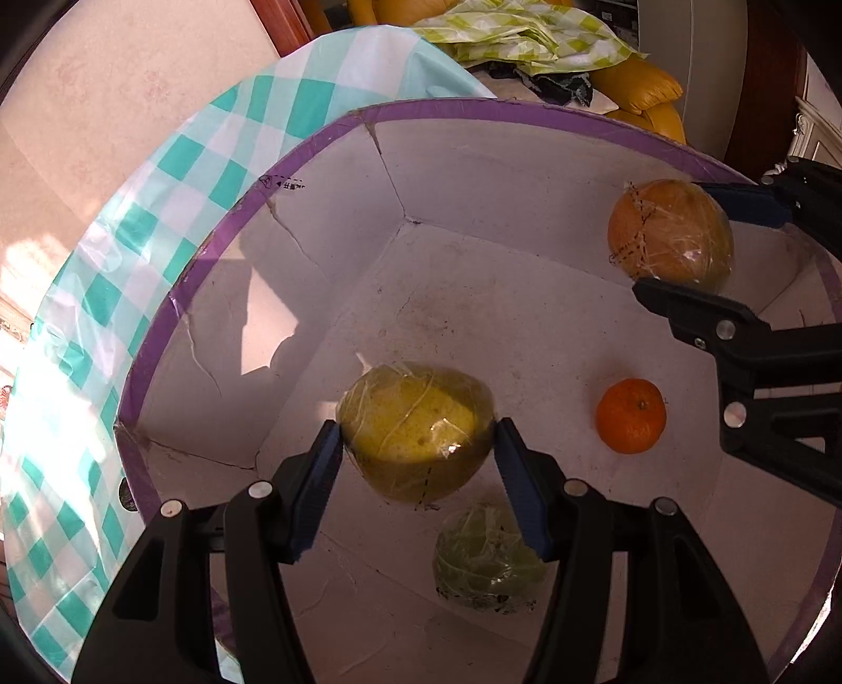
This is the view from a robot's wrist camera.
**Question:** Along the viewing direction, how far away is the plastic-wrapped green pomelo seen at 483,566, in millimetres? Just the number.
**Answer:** 118

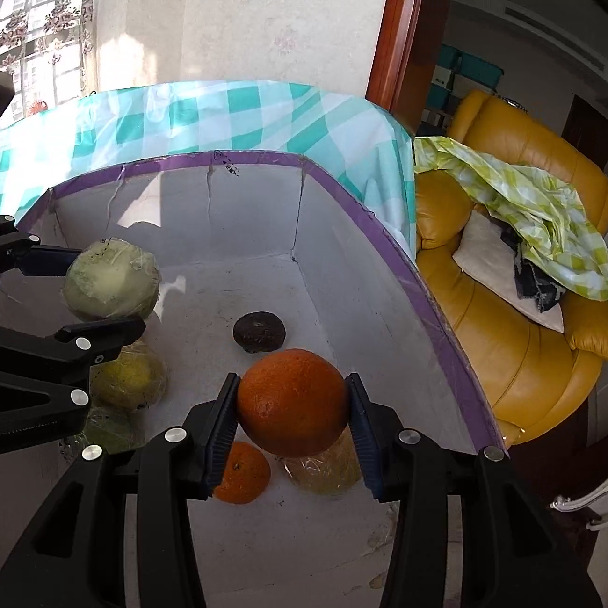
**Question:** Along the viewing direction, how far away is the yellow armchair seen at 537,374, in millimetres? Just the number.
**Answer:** 538

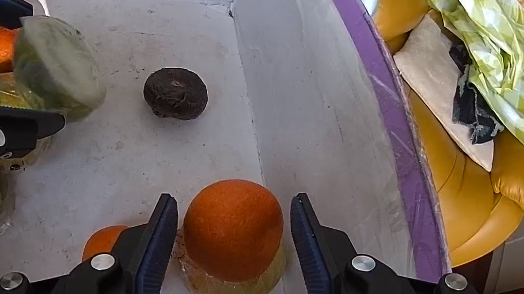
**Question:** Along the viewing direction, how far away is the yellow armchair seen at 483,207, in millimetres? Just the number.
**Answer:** 616

